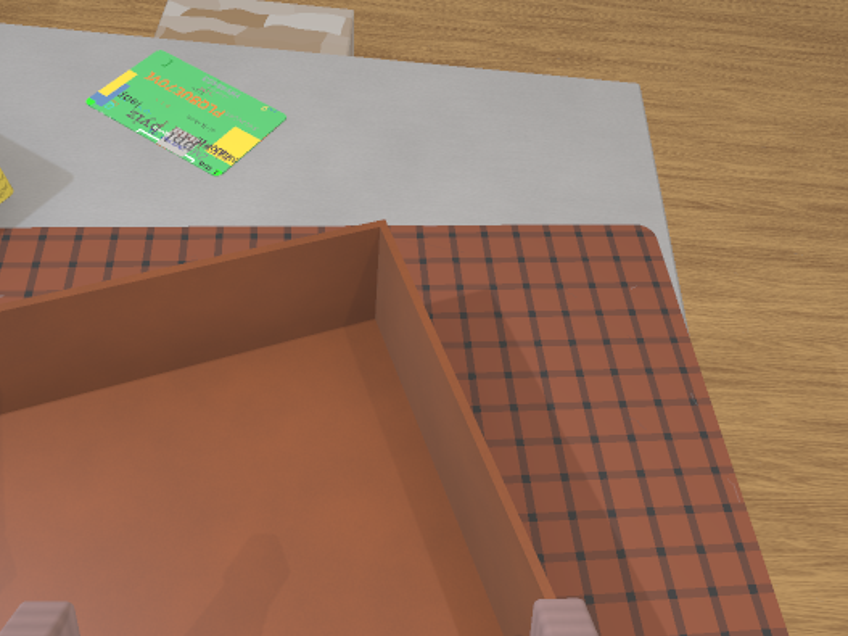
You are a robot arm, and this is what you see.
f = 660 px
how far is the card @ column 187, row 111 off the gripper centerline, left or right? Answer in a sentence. Taken left-right from the claw, the card @ column 187, row 111 is located 8.5 centimetres to the left.
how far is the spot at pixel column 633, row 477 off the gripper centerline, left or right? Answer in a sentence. Taken left-right from the claw, the spot at pixel column 633, row 477 is located 10.5 centimetres to the right.
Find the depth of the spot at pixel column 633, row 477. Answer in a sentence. The distance from the camera to the spot at pixel column 633, row 477 is 25.2 centimetres.
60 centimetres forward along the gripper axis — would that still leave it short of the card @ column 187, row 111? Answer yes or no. no
